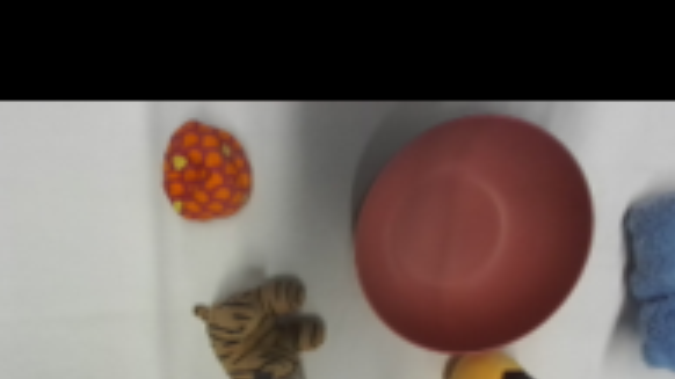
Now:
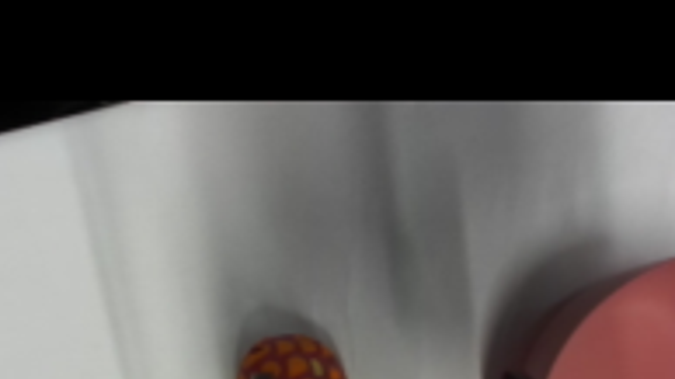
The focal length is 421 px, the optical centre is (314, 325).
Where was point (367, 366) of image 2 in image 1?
[272, 173]
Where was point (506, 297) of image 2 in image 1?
[382, 143]
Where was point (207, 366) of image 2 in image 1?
[153, 144]
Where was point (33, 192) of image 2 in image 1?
out of view
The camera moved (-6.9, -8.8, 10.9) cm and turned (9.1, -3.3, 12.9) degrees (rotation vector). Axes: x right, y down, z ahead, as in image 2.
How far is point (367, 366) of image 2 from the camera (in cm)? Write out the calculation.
Match in image 1: (272, 173)
Lens distortion: small
Without the rotation = (272, 173) rotated by (-9.1, 3.3, -12.9) degrees = (273, 255)
Shift in y = 255 - 366 = -111 px
Pixels from centre = 255 - 325 = -70 px
Depth = (focal length × move down - pixels from centre × move ahead) / shift = (421 × (-8.8) - (-70) × 10.9) / (-111) = (-3704.8 - (-763)) / (-111) = -2941.8 / (-111) = 26.5 cm
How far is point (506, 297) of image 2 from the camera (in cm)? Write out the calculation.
Match in image 1: (382, 143)
Lens distortion: small
Without the rotation = (382, 143) rotated by (-9.1, 3.3, -12.9) degrees = (369, 204)
Shift in x = 369 - 506 = -137 px
Pixels from centre = 369 - 314 = 55 px
Depth = (focal length × move right - pixels from centre × move ahead) / shift = (421 × (-6.9) - 55 × 10.9) / (-137) = (-2904.9 - 599.5) / (-137) = -3504.4 / (-137) = 25.6 cm
